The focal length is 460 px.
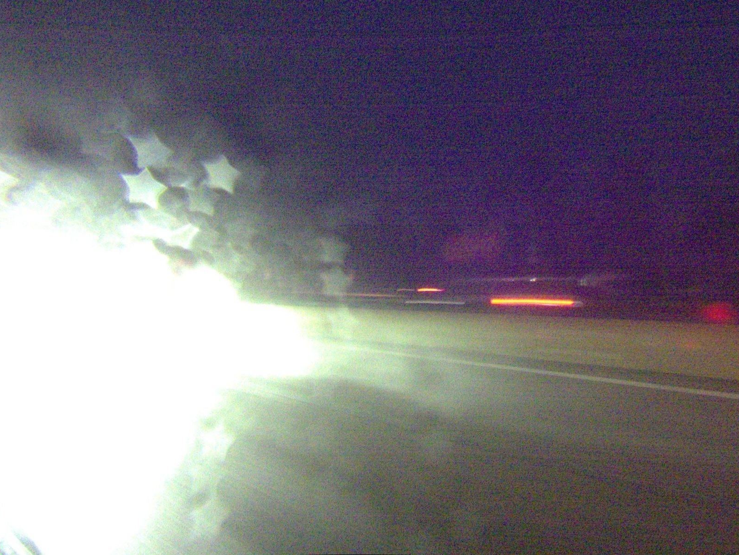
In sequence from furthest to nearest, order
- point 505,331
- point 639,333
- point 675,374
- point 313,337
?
point 313,337 > point 505,331 > point 639,333 > point 675,374

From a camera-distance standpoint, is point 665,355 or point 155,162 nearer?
point 155,162

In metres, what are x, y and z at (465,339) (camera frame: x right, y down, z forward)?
(2.04, 1.28, 9.80)

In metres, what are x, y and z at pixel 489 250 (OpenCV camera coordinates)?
(2.96, -0.65, 11.45)

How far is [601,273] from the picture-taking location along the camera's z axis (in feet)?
51.9

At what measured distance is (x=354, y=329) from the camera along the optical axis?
12.0 metres

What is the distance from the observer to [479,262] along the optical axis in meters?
11.4

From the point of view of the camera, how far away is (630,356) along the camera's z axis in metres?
7.71

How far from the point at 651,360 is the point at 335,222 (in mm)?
7215

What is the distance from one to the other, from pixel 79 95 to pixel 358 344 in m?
10.3

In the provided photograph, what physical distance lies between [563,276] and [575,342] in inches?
347

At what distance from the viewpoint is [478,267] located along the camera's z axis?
38.1 feet

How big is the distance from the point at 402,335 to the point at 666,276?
2107 cm

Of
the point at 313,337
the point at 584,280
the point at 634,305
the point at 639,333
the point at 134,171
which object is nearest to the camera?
the point at 134,171

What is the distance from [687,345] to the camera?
733cm

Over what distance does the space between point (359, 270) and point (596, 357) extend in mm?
63939

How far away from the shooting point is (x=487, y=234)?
11.3 m

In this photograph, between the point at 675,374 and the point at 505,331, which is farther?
the point at 505,331

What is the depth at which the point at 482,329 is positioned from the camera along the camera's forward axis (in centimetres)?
962

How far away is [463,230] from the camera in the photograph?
1166 centimetres

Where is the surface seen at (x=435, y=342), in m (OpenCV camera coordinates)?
(1.47, 1.39, 10.26)

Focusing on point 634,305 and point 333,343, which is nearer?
point 634,305

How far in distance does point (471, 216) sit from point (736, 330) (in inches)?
231
